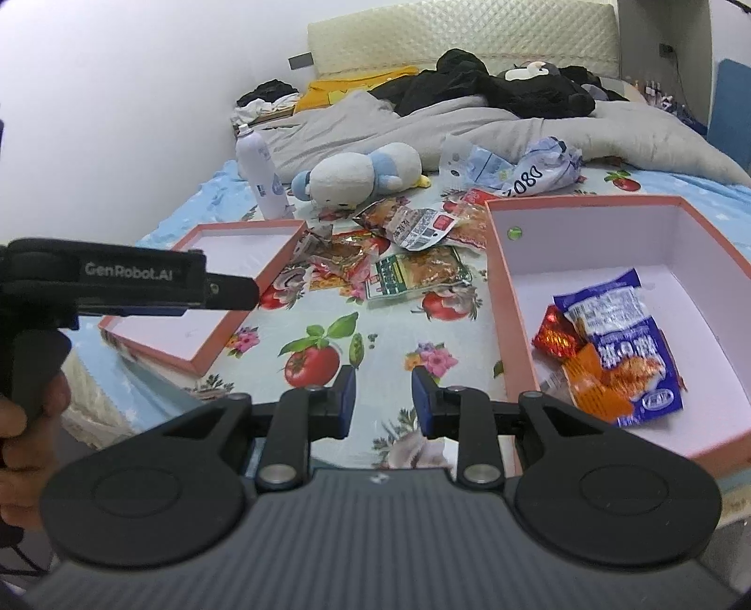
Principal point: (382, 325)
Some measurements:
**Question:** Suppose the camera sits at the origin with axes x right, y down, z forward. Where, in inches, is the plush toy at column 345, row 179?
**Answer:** (-2.6, -8.2, 24.6)

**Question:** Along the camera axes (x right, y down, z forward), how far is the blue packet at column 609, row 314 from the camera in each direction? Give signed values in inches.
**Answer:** (9.8, 1.0, 12.6)

